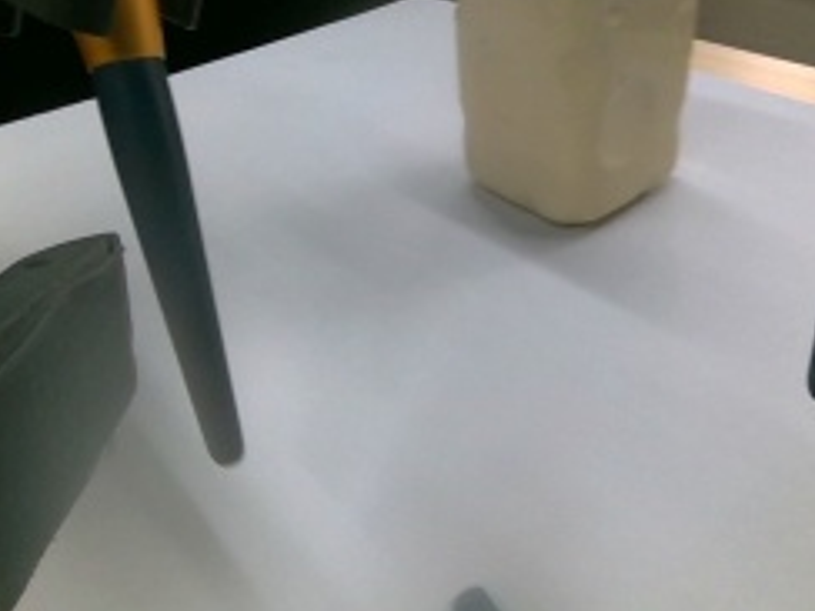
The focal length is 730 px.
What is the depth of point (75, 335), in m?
0.076
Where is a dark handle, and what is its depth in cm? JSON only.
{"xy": [175, 265], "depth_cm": 16.9}
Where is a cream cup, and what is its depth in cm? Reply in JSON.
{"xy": [576, 65], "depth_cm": 27.2}
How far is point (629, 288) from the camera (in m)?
0.281
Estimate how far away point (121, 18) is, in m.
0.160
